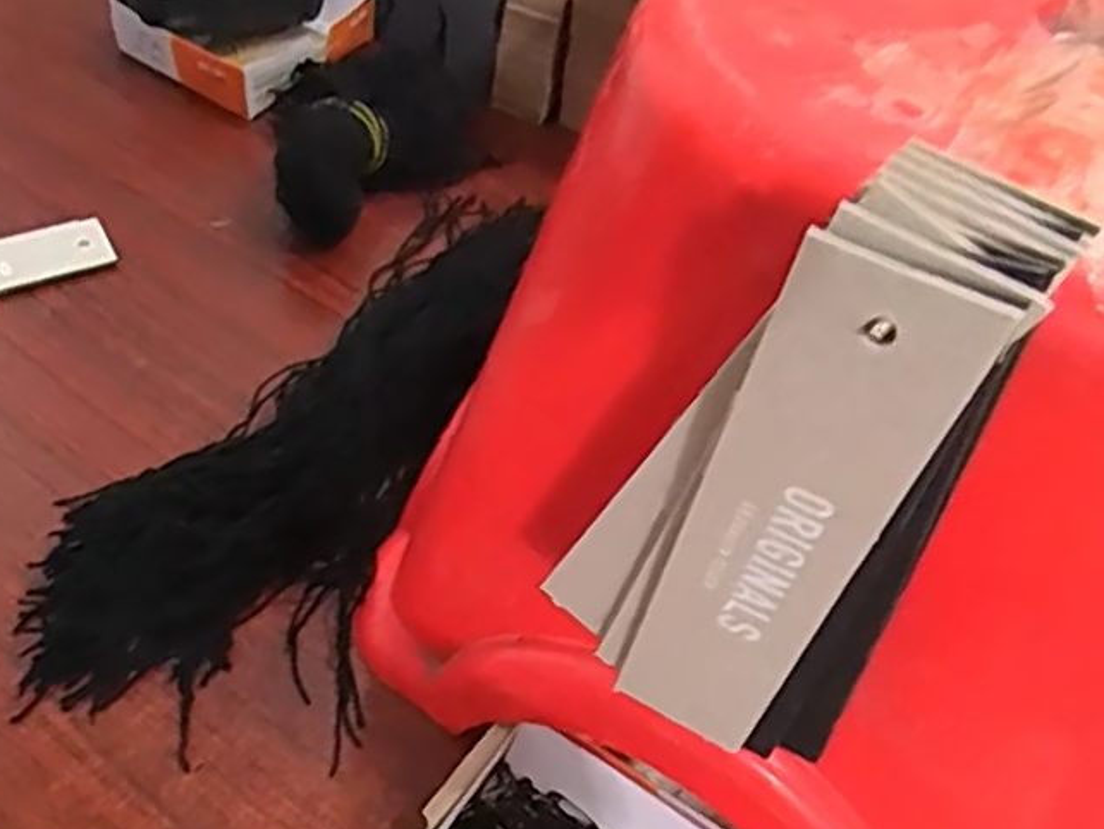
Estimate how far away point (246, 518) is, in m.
0.40
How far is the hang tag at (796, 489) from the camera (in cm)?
19.0
